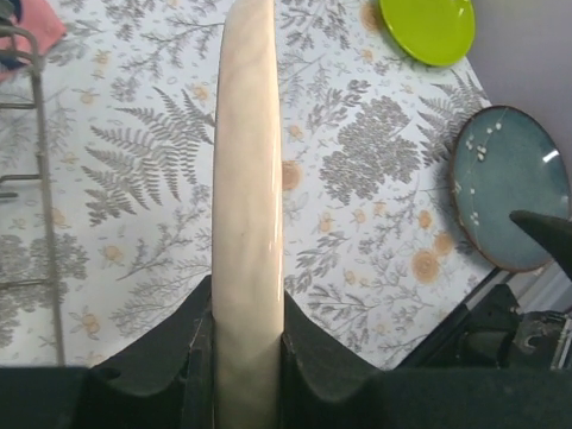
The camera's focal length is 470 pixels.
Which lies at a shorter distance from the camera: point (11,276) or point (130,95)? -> point (11,276)
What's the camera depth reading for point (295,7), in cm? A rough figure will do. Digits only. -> 53
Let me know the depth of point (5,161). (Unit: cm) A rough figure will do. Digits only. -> 37
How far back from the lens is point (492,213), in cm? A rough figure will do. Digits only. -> 61
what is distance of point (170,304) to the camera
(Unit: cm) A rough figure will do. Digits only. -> 41
